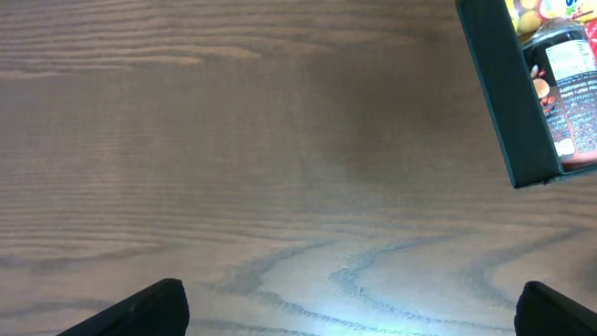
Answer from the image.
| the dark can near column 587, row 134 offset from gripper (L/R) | Right by 16.6 cm |
